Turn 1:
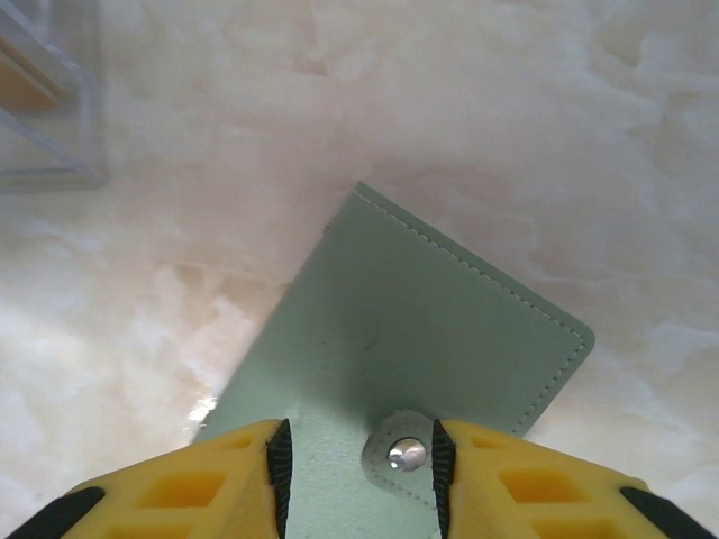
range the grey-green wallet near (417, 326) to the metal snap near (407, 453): 34 mm
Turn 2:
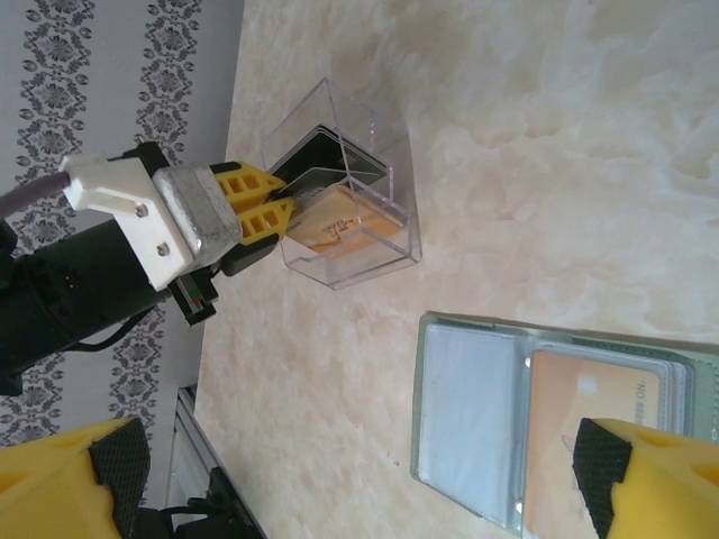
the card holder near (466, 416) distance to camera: 243 mm
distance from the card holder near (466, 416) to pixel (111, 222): 227 mm
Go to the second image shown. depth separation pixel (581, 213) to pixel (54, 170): 380 mm
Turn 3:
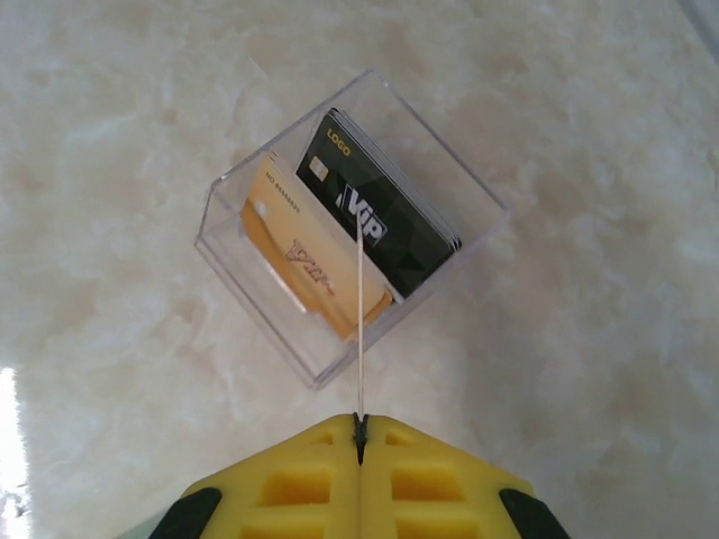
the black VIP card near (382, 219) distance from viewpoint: 209 mm
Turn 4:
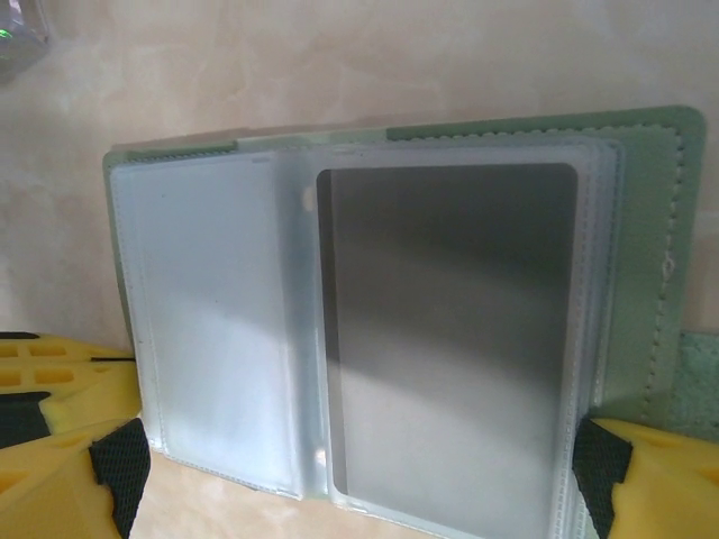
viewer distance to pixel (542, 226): 86 mm
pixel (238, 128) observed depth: 120 mm
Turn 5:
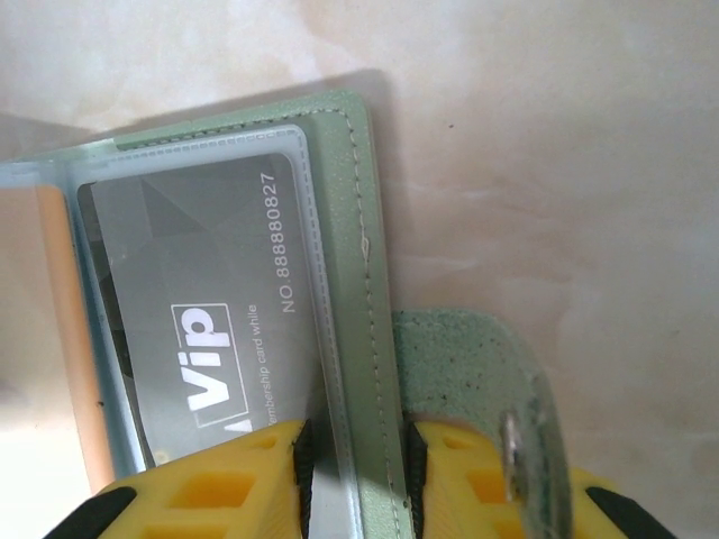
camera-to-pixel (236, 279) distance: 89 mm
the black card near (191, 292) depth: 93 mm
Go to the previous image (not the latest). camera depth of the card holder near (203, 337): 129 mm
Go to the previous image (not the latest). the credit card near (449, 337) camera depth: 99 mm
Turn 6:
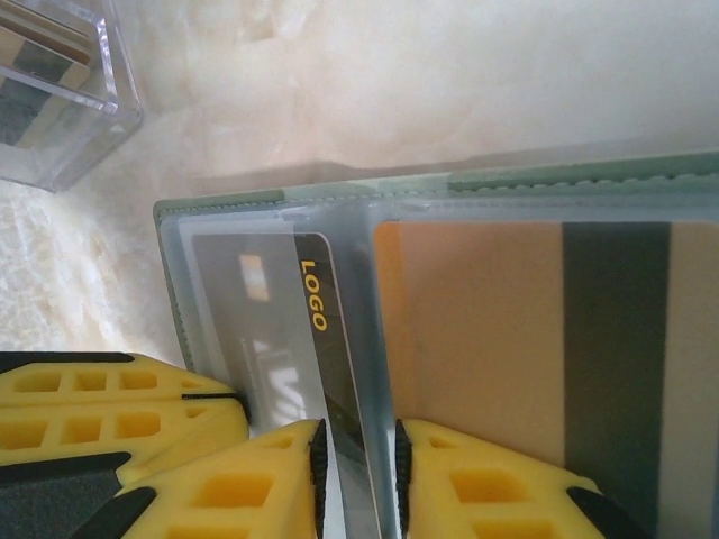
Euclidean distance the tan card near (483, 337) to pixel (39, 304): 315 mm
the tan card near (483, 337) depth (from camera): 74 mm
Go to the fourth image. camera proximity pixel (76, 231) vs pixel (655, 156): pixel (655, 156)
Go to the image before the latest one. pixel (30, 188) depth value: 102 mm
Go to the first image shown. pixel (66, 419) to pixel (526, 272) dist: 164 mm
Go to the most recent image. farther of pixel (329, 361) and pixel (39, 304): pixel (39, 304)
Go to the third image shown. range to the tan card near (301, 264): 219 mm
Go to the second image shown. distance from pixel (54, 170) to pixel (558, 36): 627 mm
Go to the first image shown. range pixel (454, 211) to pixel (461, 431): 67 mm
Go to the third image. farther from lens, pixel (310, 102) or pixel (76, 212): pixel (310, 102)
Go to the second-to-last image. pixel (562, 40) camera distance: 69 mm
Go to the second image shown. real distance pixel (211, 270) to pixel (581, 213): 200 mm
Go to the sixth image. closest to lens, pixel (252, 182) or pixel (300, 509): pixel (300, 509)
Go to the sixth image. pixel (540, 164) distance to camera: 69 mm
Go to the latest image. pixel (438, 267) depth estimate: 76 mm
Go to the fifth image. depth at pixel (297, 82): 84 mm
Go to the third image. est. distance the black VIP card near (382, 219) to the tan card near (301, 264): 46 mm
